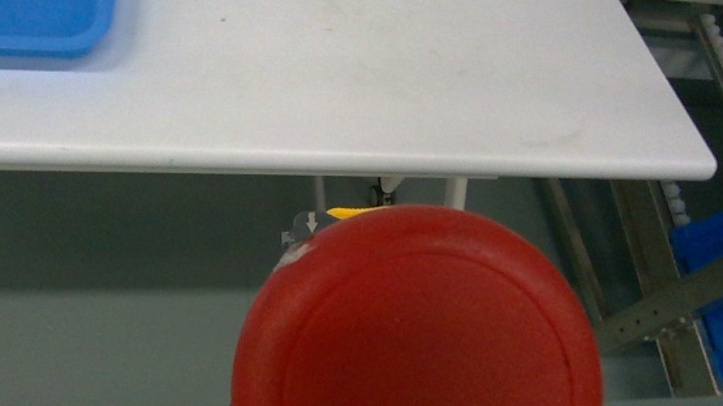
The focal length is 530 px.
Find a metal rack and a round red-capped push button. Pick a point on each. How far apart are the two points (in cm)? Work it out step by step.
Metal rack: pixel (658, 283), depth: about 105.1 cm
Round red-capped push button: pixel (418, 372), depth: about 5.4 cm
Offset in the image plane: about 66.8 cm
Depth offset = 105.1 - 5.4 = 99.7 cm
Straight-line distance = sqrt(offset in the image plane^2 + depth offset^2) = sqrt(66.8^2 + 99.7^2) = 120.0 cm
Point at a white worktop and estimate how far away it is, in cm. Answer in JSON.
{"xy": [334, 35], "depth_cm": 49.4}
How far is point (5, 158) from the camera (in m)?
0.38
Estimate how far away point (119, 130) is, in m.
0.40
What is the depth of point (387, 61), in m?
0.49
